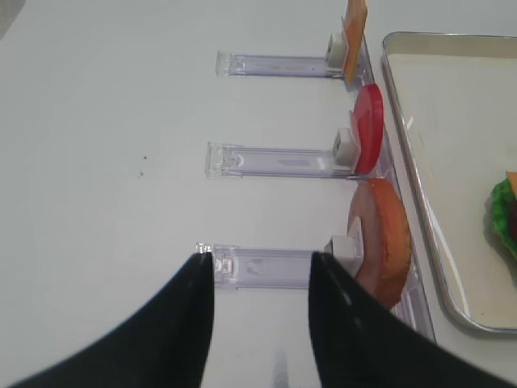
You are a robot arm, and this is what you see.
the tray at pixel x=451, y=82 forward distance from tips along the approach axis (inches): 15.1
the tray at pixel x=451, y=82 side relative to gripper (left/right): right
